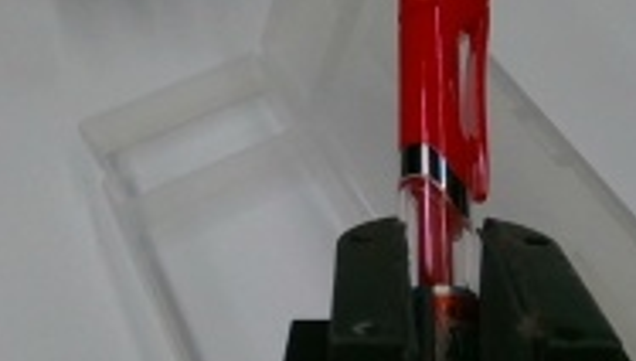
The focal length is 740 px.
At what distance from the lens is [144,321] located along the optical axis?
0.798ft

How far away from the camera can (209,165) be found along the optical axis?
276 mm

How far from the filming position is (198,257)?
0.255 meters

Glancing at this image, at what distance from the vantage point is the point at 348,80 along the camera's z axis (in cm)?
24.0

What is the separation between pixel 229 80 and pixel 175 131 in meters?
0.029

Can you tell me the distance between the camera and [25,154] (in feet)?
0.950

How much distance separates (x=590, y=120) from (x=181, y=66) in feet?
0.534

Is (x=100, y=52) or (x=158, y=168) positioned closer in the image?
(x=158, y=168)

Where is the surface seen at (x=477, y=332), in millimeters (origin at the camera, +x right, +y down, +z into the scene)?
(19, 18, 84)

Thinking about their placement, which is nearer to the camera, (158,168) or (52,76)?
(158,168)

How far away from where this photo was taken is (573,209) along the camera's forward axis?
16.2 centimetres

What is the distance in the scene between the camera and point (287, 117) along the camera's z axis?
28.4 cm

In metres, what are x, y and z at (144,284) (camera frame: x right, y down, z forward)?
(-0.058, 0.035, 0.251)

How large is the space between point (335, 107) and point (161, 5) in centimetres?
12.2

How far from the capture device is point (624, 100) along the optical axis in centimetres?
27.5

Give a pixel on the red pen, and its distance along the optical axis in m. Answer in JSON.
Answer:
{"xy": [440, 73], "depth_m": 0.099}

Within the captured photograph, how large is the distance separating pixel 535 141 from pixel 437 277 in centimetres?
9.0
